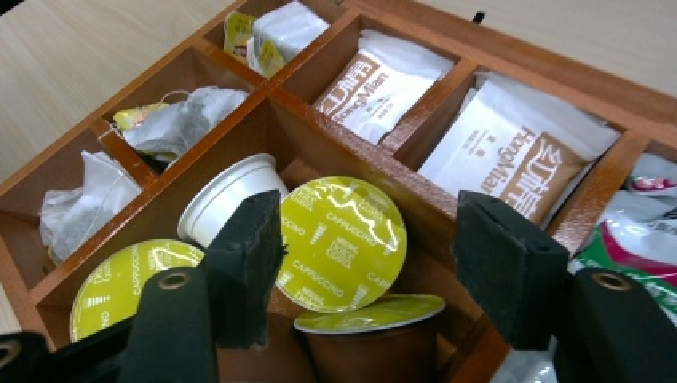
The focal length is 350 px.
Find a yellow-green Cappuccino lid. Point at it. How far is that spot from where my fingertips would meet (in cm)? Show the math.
Where the fingertips would meet: at (365, 211), depth ≈ 11.2 cm
Yellow-green Cappuccino lid: at (344, 235), depth ≈ 13.0 cm
Ahead = object depth - fingertip depth = 13.0 - 11.2 = 1.8 cm
Right of the fingertips ≈ -0.7 cm
Down from the fingertips ≈ 1.0 cm
Total distance = √(ahead² + right² + down²) = √(1.8² + (-0.7)² + 1.0²) = 2.2 cm
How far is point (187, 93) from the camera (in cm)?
19.0
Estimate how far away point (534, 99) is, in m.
0.130
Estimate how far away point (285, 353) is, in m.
0.111
